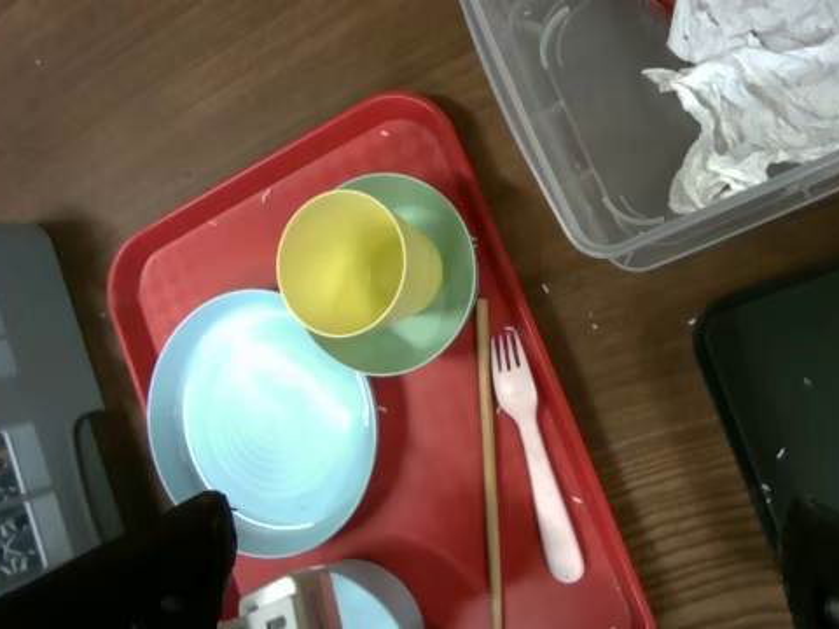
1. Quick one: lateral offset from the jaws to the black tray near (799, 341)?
Right: 6.5 inches.
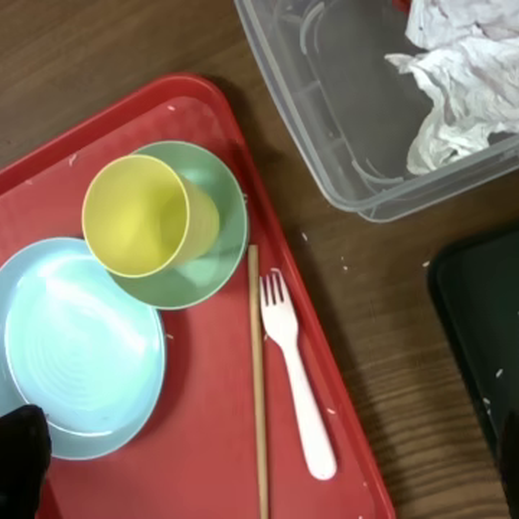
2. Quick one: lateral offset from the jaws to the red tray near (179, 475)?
Left: 3.1 inches.
